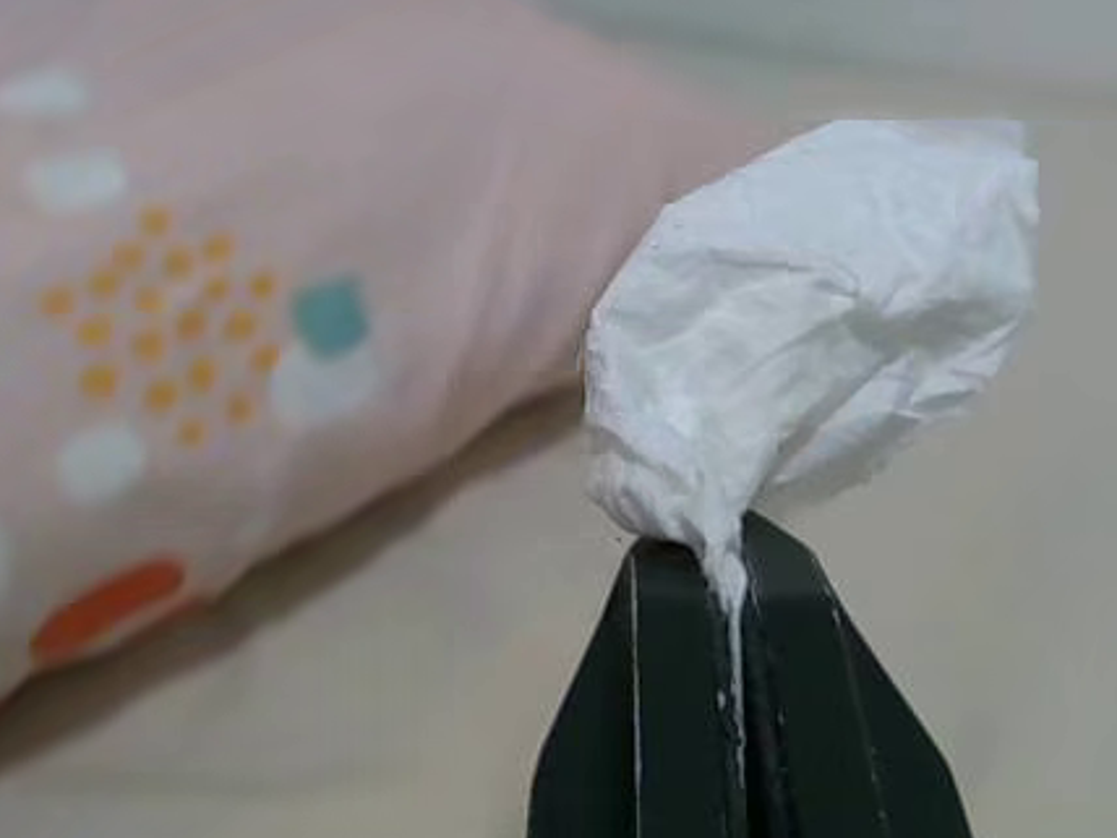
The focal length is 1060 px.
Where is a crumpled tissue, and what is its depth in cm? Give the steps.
Pixel: (815, 319)
Edge pixels: (697, 190), (914, 430)
Apparent size = √((914 − 697)² + (430 − 190)²) = 324 px
Real size ≈ 3.7 cm
Depth = focal length × real size ÷ apparent size = 1060 × 3.7 ÷ 324 = 12.1 cm
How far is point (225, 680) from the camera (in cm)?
30.7
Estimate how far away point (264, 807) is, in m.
0.274
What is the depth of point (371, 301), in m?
0.315
